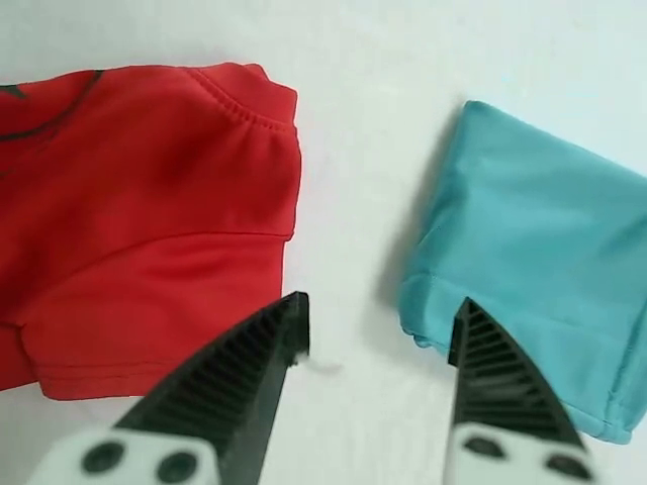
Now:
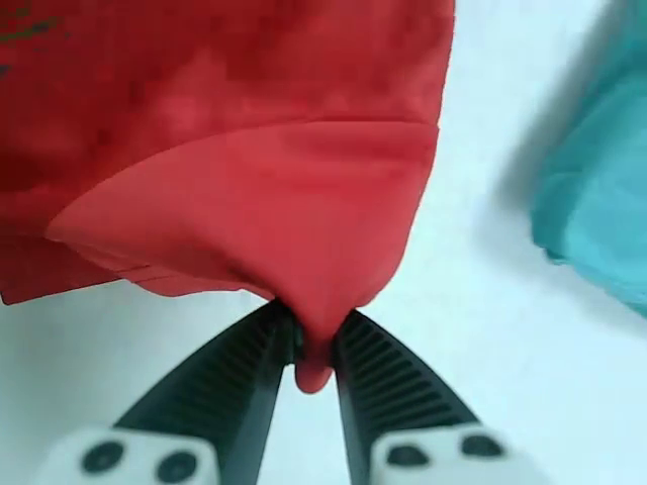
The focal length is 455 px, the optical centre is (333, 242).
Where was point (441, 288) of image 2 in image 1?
[339, 384]
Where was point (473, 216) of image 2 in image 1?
[359, 317]
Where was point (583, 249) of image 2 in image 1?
[439, 331]
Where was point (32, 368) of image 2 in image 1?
out of view
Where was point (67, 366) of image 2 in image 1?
out of view
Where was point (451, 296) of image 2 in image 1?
[348, 391]
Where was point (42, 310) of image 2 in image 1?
out of view
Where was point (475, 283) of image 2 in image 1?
[368, 377]
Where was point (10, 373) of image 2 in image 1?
out of view
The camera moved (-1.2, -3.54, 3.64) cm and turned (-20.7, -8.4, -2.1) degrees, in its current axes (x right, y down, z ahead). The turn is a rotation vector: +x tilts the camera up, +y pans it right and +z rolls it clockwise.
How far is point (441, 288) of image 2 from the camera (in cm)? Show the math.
Match in image 1: (339, 384)
Lens distortion: small
Corrected for the turn = (339, 384) rotated by (20.7, 8.4, 2.1) degrees = (403, 217)
Parallax in y = 217 − 288 = -71 px
Pixels from centre = 217 − 242 = -25 px
Depth = (focal length × move down − pixels from centre × move ahead) / parallax = (455 × (-3.54) − (-25) × 3.64) / (-71) = (-1610.7 − (-91)) / (-71) = -1519.7 / (-71) = 21.4 cm
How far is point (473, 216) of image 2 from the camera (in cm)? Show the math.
Match in image 1: (359, 317)
Lens distortion: small
Corrected for the turn = (359, 317) rotated by (20.7, 8.4, 2.1) degrees = (428, 153)
Parallax in y = 153 − 216 = -63 px
Pixels from centre = 153 − 242 = -89 px
Depth = (focal length × move down − pixels from centre × move ahead) / parallax = (455 × (-3.54) − (-89) × 3.64) / (-63) = (-1610.7 − (-323.96)) / (-63) = -1286.74 / (-63) = 20.4 cm
